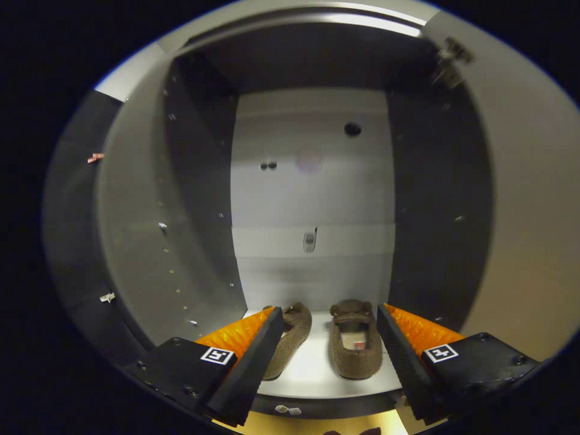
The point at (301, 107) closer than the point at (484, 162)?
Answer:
No.
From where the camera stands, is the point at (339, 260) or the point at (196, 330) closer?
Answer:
point at (196, 330)
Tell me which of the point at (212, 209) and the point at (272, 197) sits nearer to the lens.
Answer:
point at (212, 209)
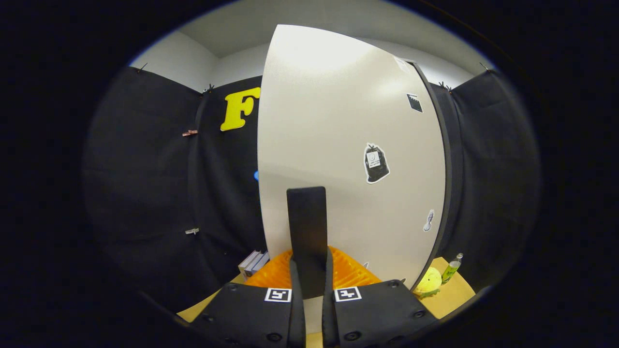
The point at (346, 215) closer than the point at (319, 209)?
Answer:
No.
